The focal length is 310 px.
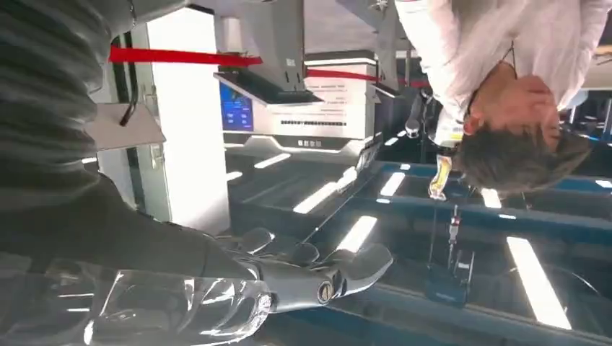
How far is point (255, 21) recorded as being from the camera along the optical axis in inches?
50.70

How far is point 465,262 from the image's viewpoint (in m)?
2.047

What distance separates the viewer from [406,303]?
7.641ft

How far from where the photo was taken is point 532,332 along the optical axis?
208.5cm

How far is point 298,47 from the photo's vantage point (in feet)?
4.544

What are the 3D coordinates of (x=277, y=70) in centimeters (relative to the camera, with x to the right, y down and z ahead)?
(-12.2, -43.7, 129.9)

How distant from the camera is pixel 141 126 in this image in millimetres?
1193

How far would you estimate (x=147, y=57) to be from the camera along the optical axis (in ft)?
2.991

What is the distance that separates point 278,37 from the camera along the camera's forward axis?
4.221ft

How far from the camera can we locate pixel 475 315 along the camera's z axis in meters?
2.189

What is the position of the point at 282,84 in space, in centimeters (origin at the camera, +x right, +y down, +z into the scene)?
(-10.2, -38.2, 131.7)

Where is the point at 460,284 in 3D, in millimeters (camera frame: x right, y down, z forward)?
(1008, 716, 2031)
